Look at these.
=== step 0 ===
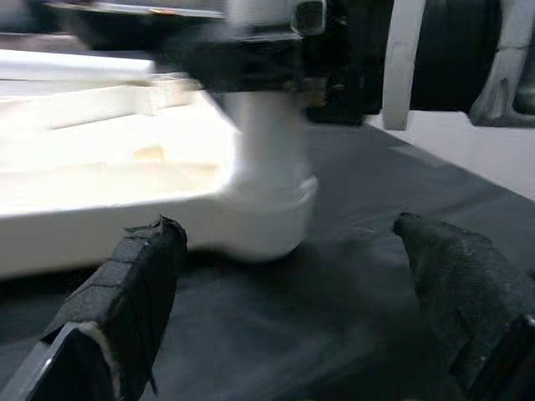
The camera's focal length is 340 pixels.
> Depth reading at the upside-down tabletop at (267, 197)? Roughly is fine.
~19 cm
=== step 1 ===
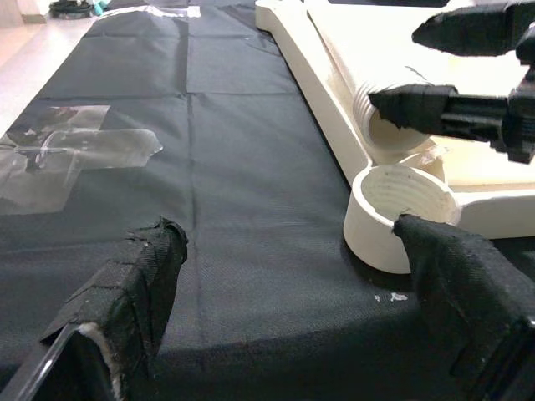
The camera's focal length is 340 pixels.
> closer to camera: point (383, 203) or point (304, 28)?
point (383, 203)
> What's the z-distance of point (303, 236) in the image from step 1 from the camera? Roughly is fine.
~22 cm
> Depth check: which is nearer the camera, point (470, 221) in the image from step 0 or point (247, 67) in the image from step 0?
point (247, 67) in the image from step 0
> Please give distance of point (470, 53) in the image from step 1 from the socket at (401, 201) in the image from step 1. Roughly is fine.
~10 cm
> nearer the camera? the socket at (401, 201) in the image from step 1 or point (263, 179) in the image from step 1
the socket at (401, 201) in the image from step 1
